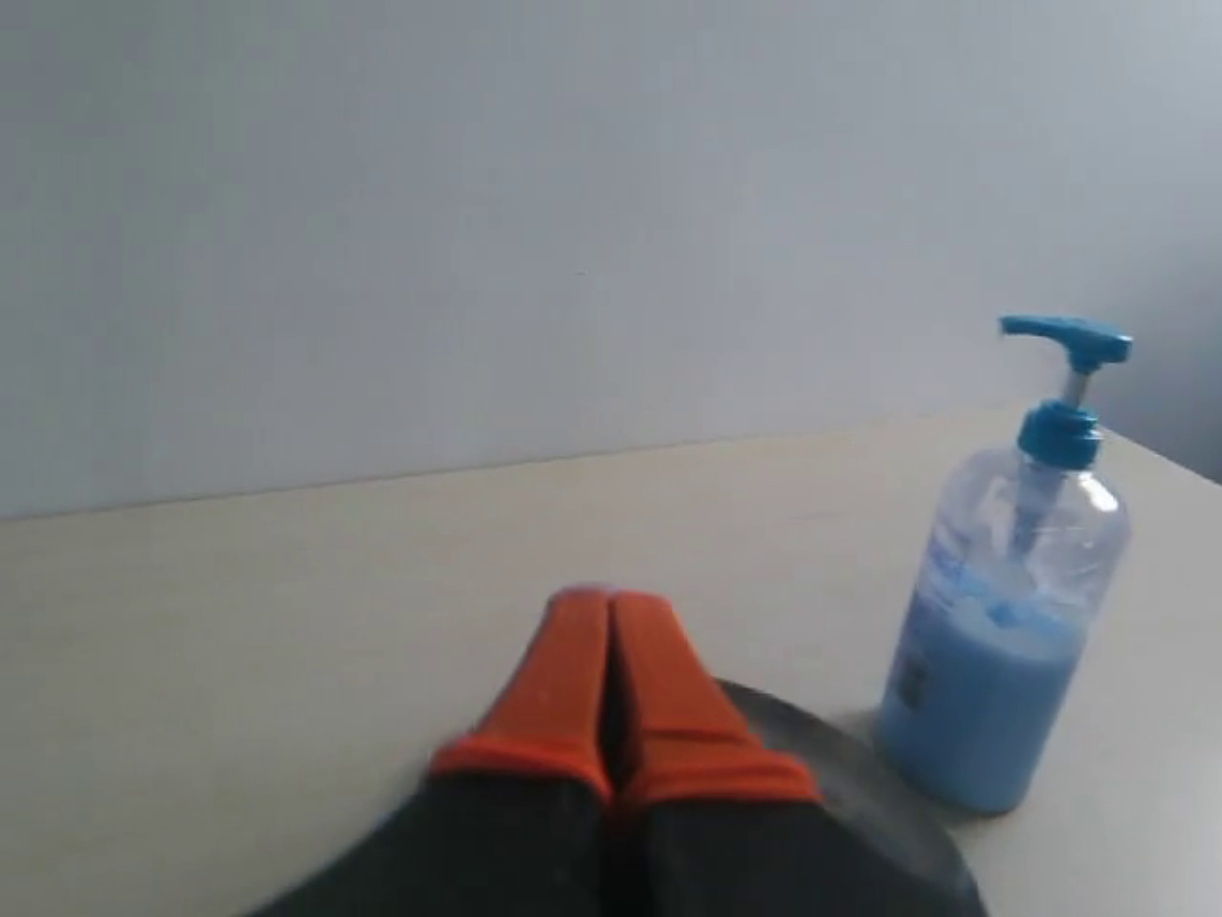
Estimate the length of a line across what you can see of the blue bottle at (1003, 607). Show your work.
True span ≈ 25.3 cm
Endpoints: (940, 797), (1099, 325)
Span in pixels = √((1099 - 940)² + (797 - 325)²) = 498 px
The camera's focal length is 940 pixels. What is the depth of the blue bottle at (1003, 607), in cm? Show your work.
Depth = focal length · true span / span in pixels = 940 · 25.3 / 498 = 47.8 cm
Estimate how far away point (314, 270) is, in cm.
61.2
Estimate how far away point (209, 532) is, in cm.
61.5
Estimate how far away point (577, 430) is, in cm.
77.7
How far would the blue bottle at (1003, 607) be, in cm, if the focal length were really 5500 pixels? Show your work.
Depth = focal length · true span / span in pixels = 5500 · 25.3 / 498 = 279.4 cm
